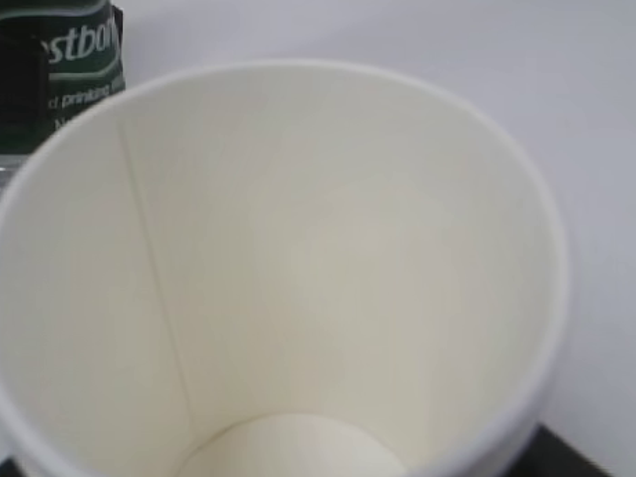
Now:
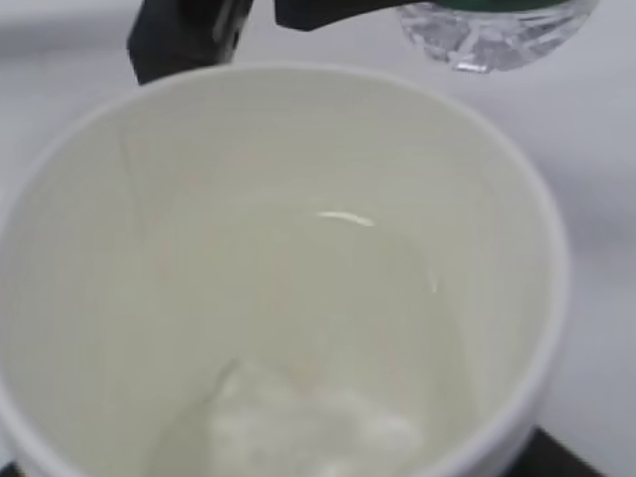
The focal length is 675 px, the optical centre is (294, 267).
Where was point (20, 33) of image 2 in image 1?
out of view
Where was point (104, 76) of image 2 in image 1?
out of view
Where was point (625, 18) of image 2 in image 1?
out of view
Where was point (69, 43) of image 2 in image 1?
out of view
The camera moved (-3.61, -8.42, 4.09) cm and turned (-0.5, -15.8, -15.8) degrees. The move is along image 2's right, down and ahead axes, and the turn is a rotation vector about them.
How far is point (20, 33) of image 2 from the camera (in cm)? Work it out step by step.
Match in image 1: out of view, so can't triangulate
Depth ≈ 45.1 cm
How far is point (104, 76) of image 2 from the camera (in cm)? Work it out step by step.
Match in image 1: out of view, so can't triangulate
Depth ≈ 40.2 cm
